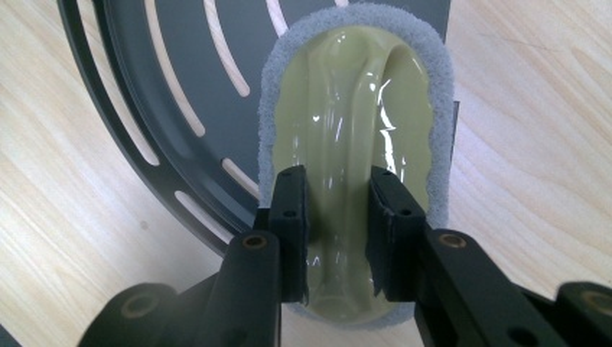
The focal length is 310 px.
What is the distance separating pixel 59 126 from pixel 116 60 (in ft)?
0.22

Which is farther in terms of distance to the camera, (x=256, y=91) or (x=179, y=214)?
(x=256, y=91)

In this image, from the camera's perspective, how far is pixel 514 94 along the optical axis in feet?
0.61

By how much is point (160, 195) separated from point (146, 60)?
9.6 cm

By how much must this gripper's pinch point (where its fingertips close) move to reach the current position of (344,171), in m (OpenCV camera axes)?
(0.003, -0.007, -0.015)

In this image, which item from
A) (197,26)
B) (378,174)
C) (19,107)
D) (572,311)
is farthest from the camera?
(19,107)

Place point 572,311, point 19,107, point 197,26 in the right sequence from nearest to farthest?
point 572,311 → point 197,26 → point 19,107

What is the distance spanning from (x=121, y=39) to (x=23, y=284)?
0.20 m

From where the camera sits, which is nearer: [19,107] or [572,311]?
[572,311]

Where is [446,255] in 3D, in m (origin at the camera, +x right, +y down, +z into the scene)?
(0.030, 0.017, 0.066)

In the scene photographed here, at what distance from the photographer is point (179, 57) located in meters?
0.21

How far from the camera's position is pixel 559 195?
0.19 m

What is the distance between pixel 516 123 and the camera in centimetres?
18.7

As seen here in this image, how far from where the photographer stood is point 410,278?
0.260 feet

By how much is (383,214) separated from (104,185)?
219 millimetres

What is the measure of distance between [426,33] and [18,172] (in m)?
0.29

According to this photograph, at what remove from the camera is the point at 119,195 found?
0.736 feet

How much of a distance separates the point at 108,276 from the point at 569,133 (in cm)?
32.3

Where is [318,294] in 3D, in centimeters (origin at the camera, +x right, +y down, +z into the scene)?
(0.4, 4.1, 10.6)

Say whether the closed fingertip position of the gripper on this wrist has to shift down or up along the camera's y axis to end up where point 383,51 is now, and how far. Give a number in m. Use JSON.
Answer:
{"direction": "up", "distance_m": 0.045}

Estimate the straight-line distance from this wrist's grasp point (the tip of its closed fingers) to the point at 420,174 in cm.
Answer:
3.9

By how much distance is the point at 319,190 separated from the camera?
0.10m

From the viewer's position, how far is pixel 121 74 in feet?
0.68

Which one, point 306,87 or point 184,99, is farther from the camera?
point 184,99

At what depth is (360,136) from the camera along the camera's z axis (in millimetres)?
96

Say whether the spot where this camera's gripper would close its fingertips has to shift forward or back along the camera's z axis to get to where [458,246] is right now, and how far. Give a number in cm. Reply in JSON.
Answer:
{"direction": "back", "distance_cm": 4.4}

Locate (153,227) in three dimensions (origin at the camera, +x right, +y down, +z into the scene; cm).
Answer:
(-10.9, 3.9, 22.4)
